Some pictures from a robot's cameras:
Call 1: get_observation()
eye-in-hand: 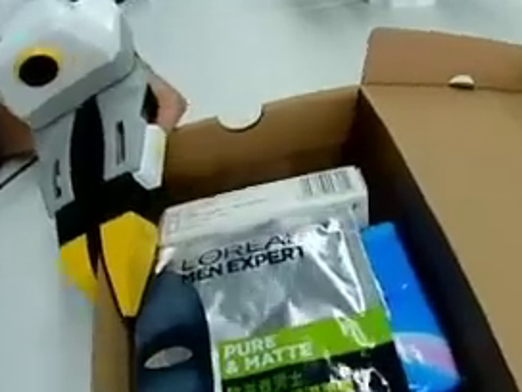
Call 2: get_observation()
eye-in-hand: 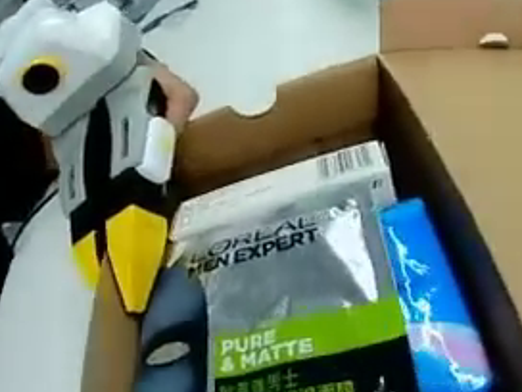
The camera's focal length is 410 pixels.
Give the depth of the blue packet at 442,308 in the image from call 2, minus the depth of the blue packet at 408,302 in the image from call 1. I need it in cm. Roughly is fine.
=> -4
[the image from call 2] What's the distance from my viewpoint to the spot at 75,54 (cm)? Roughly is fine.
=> 20
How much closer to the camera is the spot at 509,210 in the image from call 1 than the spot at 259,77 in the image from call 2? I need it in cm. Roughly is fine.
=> 30
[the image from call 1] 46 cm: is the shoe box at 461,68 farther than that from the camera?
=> Nope.
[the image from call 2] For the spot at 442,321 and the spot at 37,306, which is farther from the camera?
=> spot at 37,306
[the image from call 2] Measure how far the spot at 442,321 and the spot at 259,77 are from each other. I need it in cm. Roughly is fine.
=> 39
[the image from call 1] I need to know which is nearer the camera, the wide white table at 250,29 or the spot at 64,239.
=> spot at 64,239
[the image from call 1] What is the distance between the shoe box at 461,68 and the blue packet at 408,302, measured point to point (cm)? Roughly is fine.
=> 17
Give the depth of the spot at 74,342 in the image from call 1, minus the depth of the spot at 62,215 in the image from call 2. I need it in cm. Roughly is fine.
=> -18
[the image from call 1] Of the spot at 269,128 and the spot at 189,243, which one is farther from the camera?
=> spot at 269,128
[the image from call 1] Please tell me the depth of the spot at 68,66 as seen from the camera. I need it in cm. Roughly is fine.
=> 19
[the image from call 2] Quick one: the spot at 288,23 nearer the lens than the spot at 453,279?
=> Nope.
